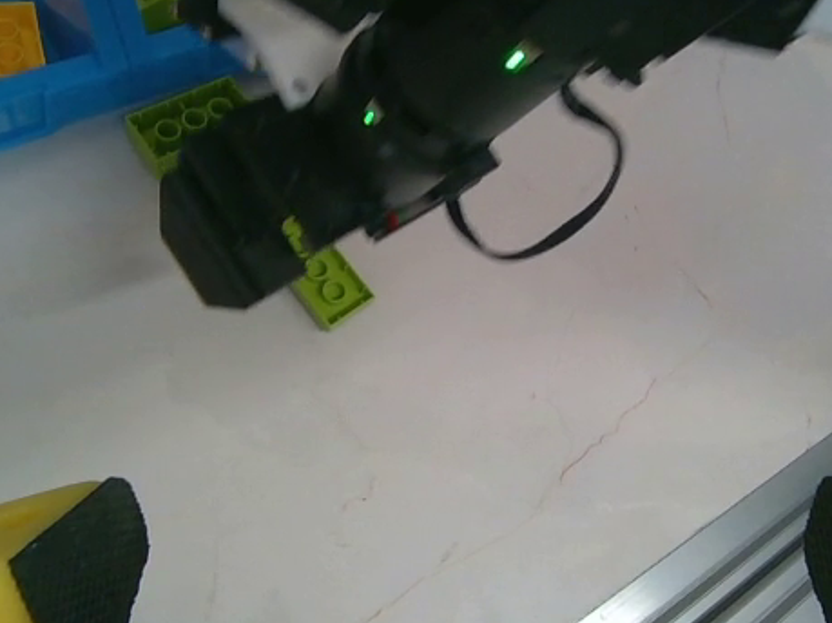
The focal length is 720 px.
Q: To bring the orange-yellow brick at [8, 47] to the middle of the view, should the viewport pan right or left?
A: left
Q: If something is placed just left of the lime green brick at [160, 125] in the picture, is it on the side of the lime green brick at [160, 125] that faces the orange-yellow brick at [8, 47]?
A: yes
